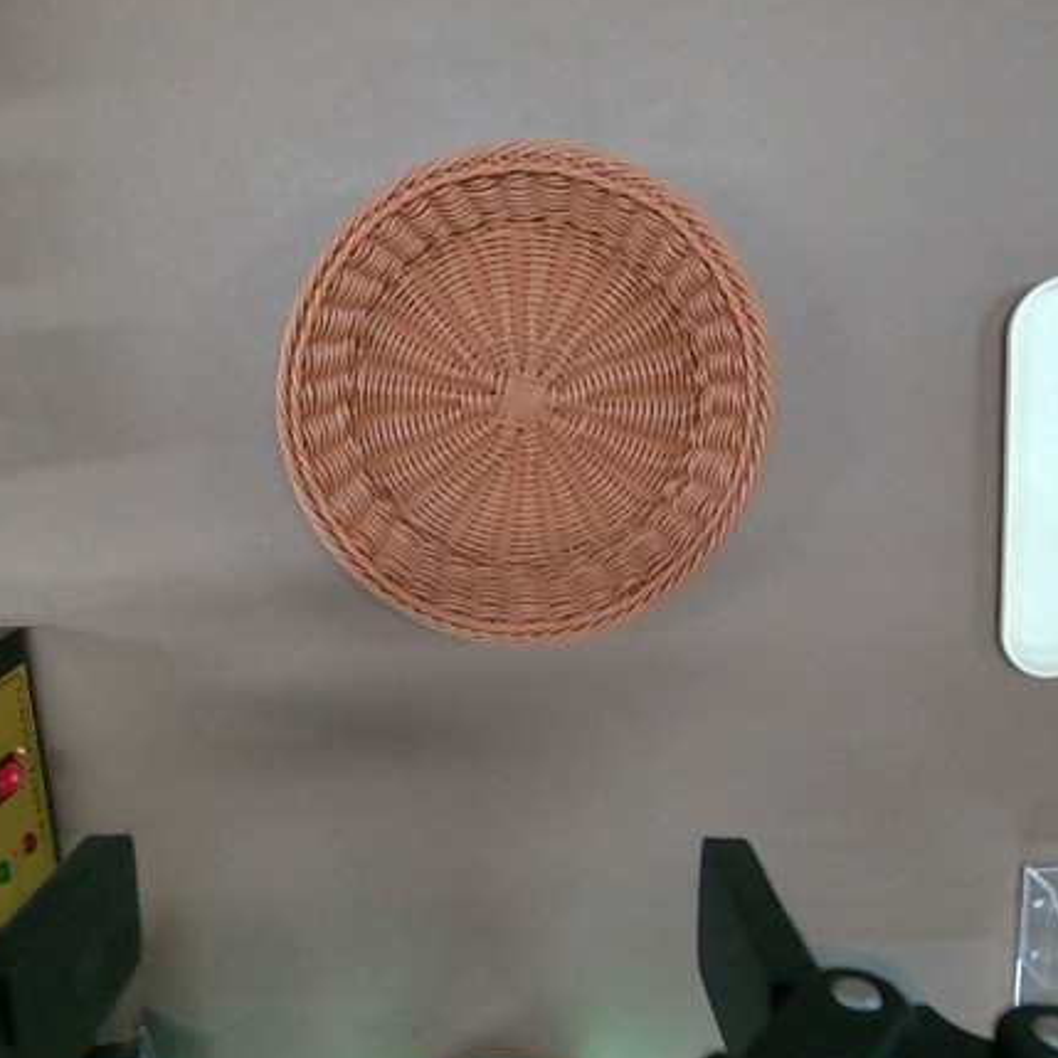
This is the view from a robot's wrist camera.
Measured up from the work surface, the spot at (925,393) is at 0.0 in.
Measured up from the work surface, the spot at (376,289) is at 0.9 in.
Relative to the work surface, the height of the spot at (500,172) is 2.3 in.
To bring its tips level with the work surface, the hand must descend 18.8 in.
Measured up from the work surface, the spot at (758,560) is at 0.0 in.
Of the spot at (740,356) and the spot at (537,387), the spot at (537,387) is lower.
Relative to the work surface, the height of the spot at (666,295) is 0.7 in.
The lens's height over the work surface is 24.6 in.
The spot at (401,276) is 0.6 in above the work surface.
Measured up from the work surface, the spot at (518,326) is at 0.6 in.
